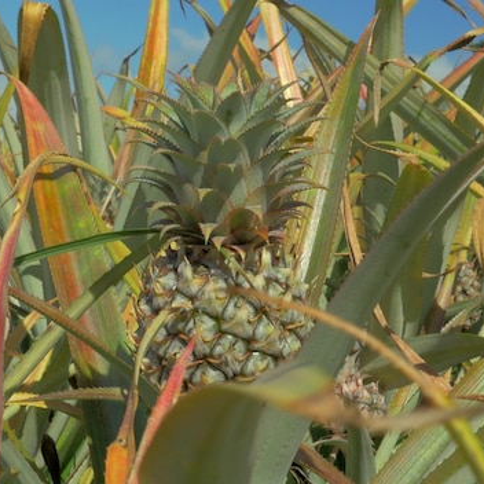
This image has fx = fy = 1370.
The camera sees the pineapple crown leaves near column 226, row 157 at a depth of 106.5 cm.
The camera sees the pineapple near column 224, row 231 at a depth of 105.8 cm.
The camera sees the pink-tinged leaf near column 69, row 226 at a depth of 115.9 cm.
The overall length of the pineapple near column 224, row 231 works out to 22.9 cm.
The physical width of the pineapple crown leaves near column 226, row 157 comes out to 14.2 cm.
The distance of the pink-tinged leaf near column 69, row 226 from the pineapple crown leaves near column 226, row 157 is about 16.3 cm.
